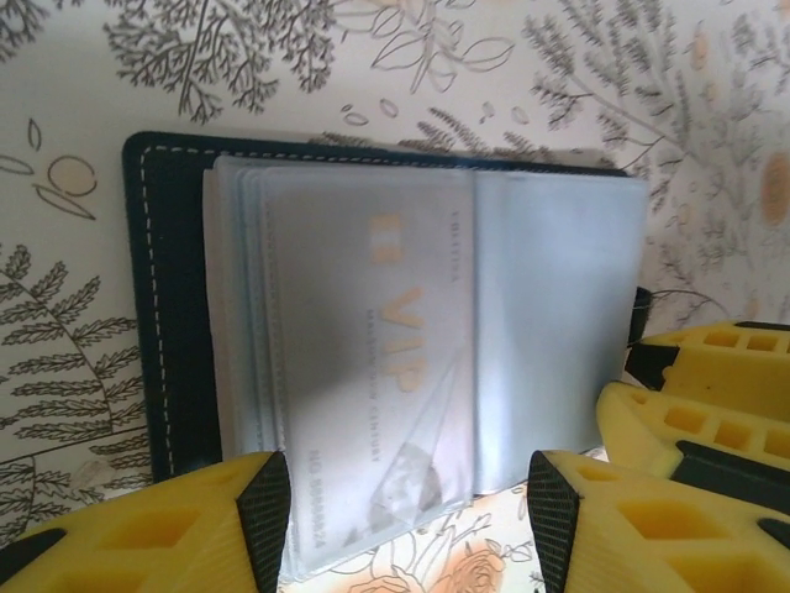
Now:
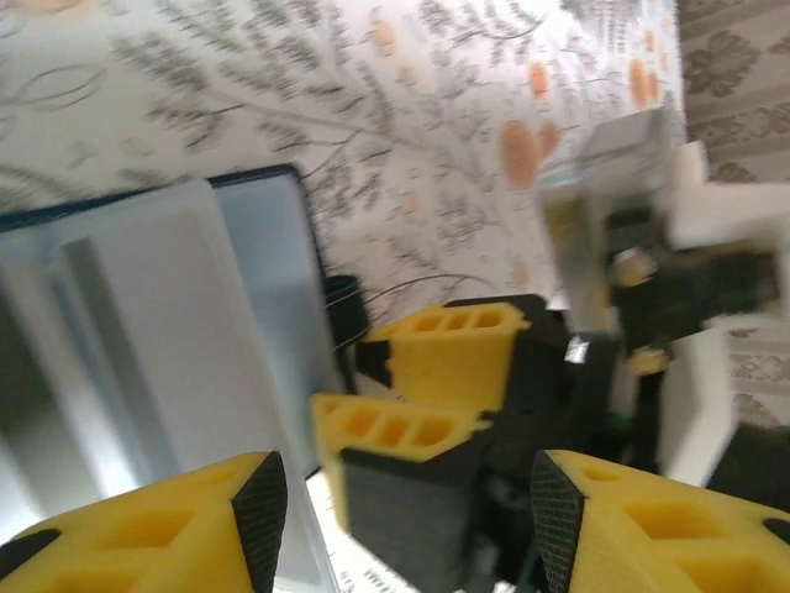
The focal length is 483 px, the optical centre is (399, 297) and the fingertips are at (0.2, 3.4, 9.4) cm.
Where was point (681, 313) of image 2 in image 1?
out of view
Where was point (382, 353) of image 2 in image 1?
[663, 359]
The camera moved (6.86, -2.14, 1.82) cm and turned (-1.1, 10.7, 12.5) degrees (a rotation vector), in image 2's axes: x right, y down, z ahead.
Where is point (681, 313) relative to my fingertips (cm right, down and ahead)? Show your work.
Same point in image 1: out of view, so can't triangulate
Depth: about 8.4 cm
Right of the camera = (x - centre x) * depth / focal length = (681 - 399) * 8.4 / 483 = 4.9 cm
Down from the camera = (y - centre y) * depth / focal length = (313 - 297) * 8.4 / 483 = 0.3 cm
From the fingertips = (right, down, depth) - fingertips = (4.9, 0.3, 8.4) - (0.2, 3.4, 9.4) = (4.7, -3.1, -1.0) cm
Between the fingers? no
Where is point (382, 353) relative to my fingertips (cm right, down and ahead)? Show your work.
Same point in image 1: (663, 359)
Lens distortion: small
Without the rotation = (663, 359) rotated by (1.1, -10.7, -12.5) degrees = (561, 301)
Parallax in x = 561 - 382 = 179 px
Pixels from centre = 561 - 399 = 162 px
Depth = (focal length * move right - pixels from centre * move ahead) / parallax = (483 * 6.86 - 162 * 1.82) / 179 = (3313.38 - 294.84) / 179 = 3018.54 / 179 = 16.9 cm
Right of the camera = (x - centre x) * depth / focal length = (382 - 399) * 16.9 / 483 = -0.6 cm
Down from the camera = (y - centre y) * depth / focal length = (353 - 297) * 16.9 / 483 = 2.0 cm
From the fingertips = (right, down, depth) - fingertips = (-0.6, 2.0, 16.9) - (0.2, 3.4, 9.4) = (-0.8, -1.4, 7.5) cm
Between the fingers? no
